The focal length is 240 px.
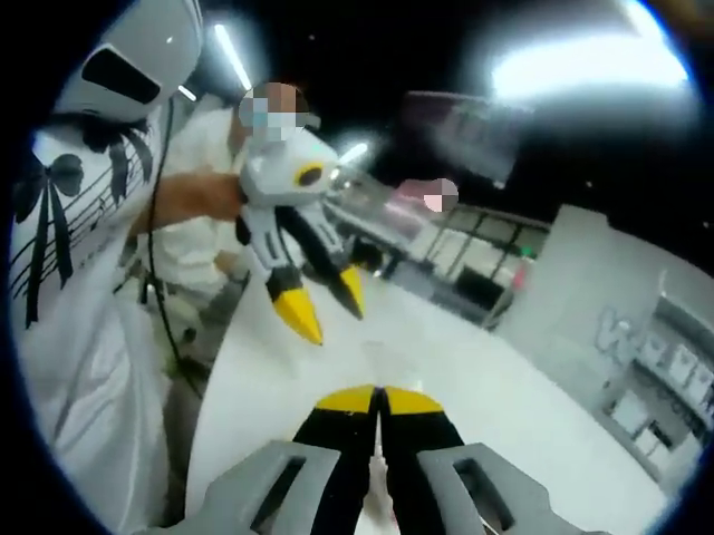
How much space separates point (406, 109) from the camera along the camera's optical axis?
0.816 metres

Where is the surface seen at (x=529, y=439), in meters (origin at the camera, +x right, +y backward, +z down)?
(0.232, -0.228, 0.242)

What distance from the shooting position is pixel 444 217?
195.44 inches

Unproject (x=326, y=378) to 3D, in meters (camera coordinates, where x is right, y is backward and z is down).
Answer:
(-0.040, -0.187, 0.087)

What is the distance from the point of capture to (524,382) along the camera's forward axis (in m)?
0.519

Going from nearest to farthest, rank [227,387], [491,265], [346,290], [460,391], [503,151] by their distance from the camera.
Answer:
1. [227,387]
2. [346,290]
3. [460,391]
4. [503,151]
5. [491,265]

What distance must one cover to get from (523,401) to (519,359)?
0.592 meters

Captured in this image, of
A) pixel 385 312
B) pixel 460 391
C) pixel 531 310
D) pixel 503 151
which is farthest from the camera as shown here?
pixel 531 310

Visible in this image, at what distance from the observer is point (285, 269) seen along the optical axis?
0.186 meters

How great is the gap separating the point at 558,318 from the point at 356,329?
8.864 ft

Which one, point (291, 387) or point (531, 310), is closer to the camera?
point (291, 387)

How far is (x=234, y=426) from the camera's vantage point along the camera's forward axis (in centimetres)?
9.5

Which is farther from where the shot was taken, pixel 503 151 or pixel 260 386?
pixel 503 151

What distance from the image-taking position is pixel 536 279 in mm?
2340

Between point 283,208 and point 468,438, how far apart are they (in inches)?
12.01

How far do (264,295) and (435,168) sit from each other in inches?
28.33

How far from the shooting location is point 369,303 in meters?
0.455

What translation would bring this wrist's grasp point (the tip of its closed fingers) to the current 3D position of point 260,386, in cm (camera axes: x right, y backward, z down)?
(-8.8, -0.9, 2.0)

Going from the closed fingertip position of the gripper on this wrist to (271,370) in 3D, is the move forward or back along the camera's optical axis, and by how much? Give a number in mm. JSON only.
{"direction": "forward", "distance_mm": 29}

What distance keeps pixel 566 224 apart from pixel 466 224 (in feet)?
7.802

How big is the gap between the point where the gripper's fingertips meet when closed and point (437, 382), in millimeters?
197

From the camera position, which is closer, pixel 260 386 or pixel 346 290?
pixel 260 386

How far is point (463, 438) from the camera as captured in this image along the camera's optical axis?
0.187 meters

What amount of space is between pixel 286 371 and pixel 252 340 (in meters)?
0.040

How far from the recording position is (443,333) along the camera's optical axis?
550 mm

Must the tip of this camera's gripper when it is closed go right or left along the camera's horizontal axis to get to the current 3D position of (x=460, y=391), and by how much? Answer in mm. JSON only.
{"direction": "right", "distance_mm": 113}

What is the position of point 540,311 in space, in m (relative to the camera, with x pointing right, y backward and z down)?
(1.917, -2.183, 0.396)
